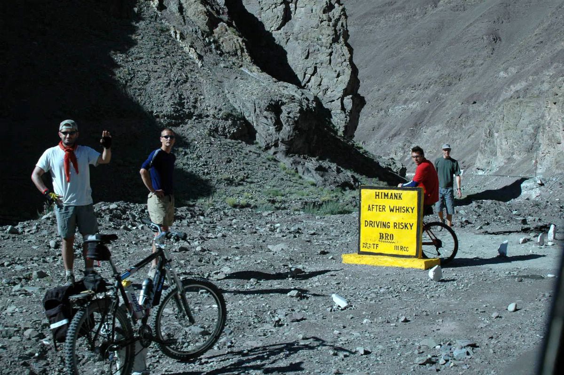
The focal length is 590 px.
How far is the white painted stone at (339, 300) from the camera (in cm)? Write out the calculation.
Edge pixels: (332, 294), (347, 307)
Real size ≈ 23.1 cm
Size in the image = √((347 − 332)² + (307 − 294)²) = 20 px
Depth = focal length × real size ÷ size in the image = 590 × 23.1 ÷ 20 = 681.5 cm
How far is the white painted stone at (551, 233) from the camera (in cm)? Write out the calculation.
Edge pixels: (552, 223), (551, 241)
Real size ≈ 30.8 cm
Size in the image = √((552 − 551)² + (241 − 223)²) = 18 px
Depth = focal length × real size ÷ size in the image = 590 × 30.8 ÷ 18 = 1009.6 cm
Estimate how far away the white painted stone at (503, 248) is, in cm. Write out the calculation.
Edge pixels: (504, 240), (502, 257)
Real size ≈ 25.9 cm
Size in the image = √((504 − 502)² + (257 − 240)²) = 17 px
Depth = focal length × real size ÷ size in the image = 590 × 25.9 ÷ 17 = 898.9 cm
